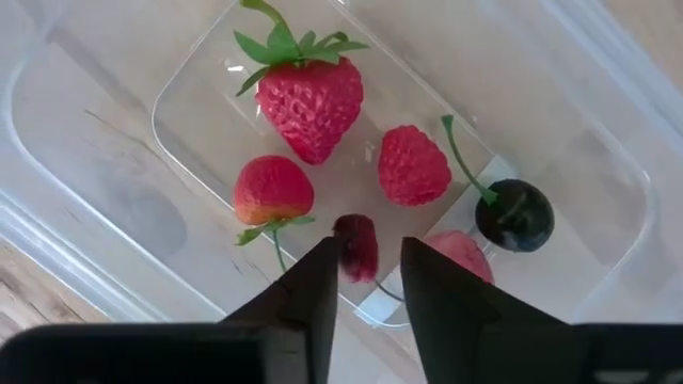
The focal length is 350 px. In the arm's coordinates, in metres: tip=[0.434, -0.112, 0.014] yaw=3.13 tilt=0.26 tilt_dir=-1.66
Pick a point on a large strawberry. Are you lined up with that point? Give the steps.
Large strawberry: pixel (311, 97)
Spot straight below the gripper: (373, 249)
Offset right in the picture ≈ -0.020 m
Offset up in the picture ≈ 0.048 m
Picture right, in the arm's axes = (cos(yaw), sin(yaw)) = (cos(3.13), sin(3.13)) = (-1.000, 0.012)
Picture up, in the arm's axes = (-sin(yaw), cos(yaw)) = (-0.012, -1.000)
Move = offset right × picture right + offset up × picture up = -0.020 × (-1.000, 0.012) + 0.048 × (-0.012, -1.000) = (0.019, -0.048) m
Goal = tip + move = (0.434, -0.112) + (0.019, -0.048) = (0.453, -0.160) m
Length of the move = √(0.019² + (-0.048)²) = 0.052 m
Lined up (within 0.02 m)? 0.052 ≥ 0.02, so no
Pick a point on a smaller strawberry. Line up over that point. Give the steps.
Smaller strawberry: pixel (274, 190)
Spot straight below the gripper: (373, 249)
Offset right in the picture ≈ -0.031 m
Offset up in the picture ≈ 0.021 m
Picture right, in the arm's axes = (cos(yaw), sin(yaw)) = (cos(3.13), sin(3.13)) = (-1.000, 0.012)
Picture up, in the arm's axes = (-sin(yaw), cos(yaw)) = (-0.012, -1.000)
Move = offset right × picture right + offset up × picture up = -0.031 × (-1.000, 0.012) + 0.021 × (-0.012, -1.000) = (0.031, -0.021) m
Goal = tip + move = (0.434, -0.112) + (0.031, -0.021) = (0.465, -0.133) m
Length of the move = √(0.031² + (-0.021)²) = 0.037 m
Lined up before moving (within 0.02 m)? 0.037 ≥ 0.02, so no
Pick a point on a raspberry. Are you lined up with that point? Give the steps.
Raspberry: pixel (413, 164)
Spot straight below the gripper: (373, 249)
Offset right in the picture ≈ 0.013 m
Offset up in the picture ≈ 0.028 m
Picture right, in the arm's axes = (cos(yaw), sin(yaw)) = (cos(3.13), sin(3.13)) = (-1.000, 0.012)
Picture up, in the arm's axes = (-sin(yaw), cos(yaw)) = (-0.012, -1.000)
Move = offset right × picture right + offset up × picture up = 0.013 × (-1.000, 0.012) + 0.028 × (-0.012, -1.000) = (-0.013, -0.028) m
Goal = tip + move = (0.434, -0.112) + (-0.013, -0.028) = (0.421, -0.140) m
Length of the move = √((-0.013)² + (-0.028)²) = 0.031 m
Lined up (within 0.02 m)? 0.031 ≥ 0.02, so no
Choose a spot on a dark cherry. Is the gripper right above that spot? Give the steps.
Dark cherry: pixel (514, 214)
Spot straight below the gripper: (373, 249)
Offset right in the picture ≈ 0.049 m
Offset up in the picture ≈ 0.012 m
Picture right, in the arm's axes = (cos(yaw), sin(yaw)) = (cos(3.13), sin(3.13)) = (-1.000, 0.012)
Picture up, in the arm's axes = (-sin(yaw), cos(yaw)) = (-0.012, -1.000)
Move = offset right × picture right + offset up × picture up = 0.049 × (-1.000, 0.012) + 0.012 × (-0.012, -1.000) = (-0.049, -0.011) m
Goal = tip + move = (0.434, -0.112) + (-0.049, -0.011) = (0.385, -0.123) m
Length of the move = √((-0.049)² + (-0.011)²) = 0.050 m
Lined up (within 0.02 m)? 0.050 ≥ 0.02, so no
